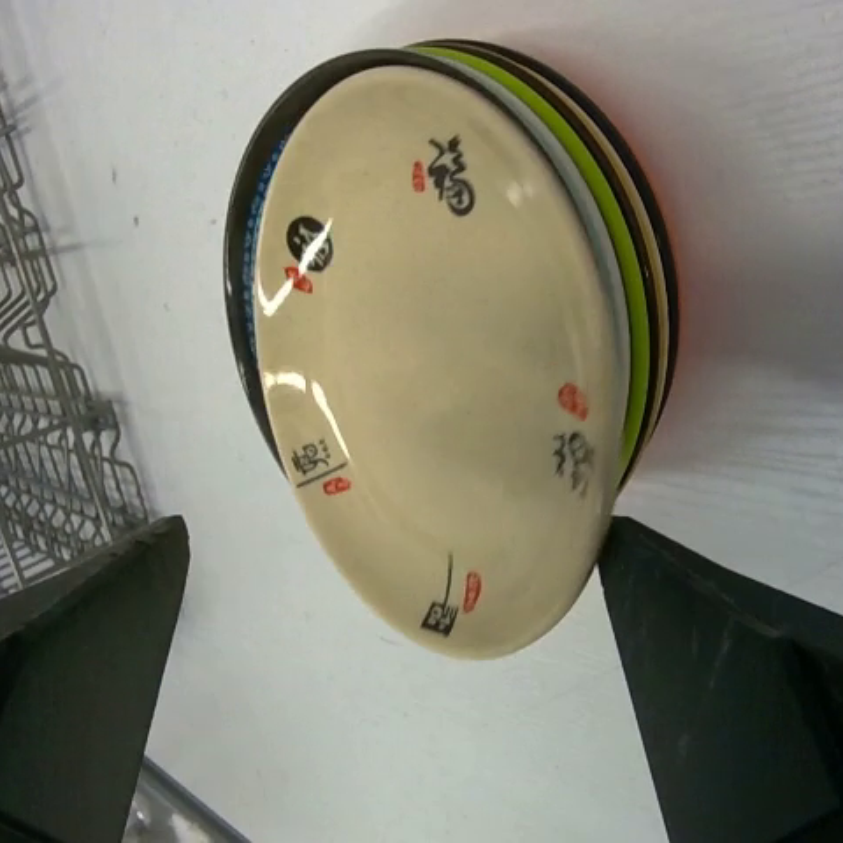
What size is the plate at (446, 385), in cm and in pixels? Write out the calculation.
Physical size ≈ 13.9 cm
Edge pixels: (377, 70), (503, 653)
Size in pixels = √((503 - 377)² + (653 - 70)²) = 596 px
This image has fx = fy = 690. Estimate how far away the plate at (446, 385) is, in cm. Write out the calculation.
Depth = focal length · physical size / size in pixels = 690 · 13.9 / 596 = 16.1 cm
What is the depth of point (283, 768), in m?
0.472
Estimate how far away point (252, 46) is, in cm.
26.4
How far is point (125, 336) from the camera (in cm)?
41.3
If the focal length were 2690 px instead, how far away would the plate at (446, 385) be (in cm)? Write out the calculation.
Depth = focal length · physical size / size in pixels = 2690 · 13.9 / 596 = 62.7 cm
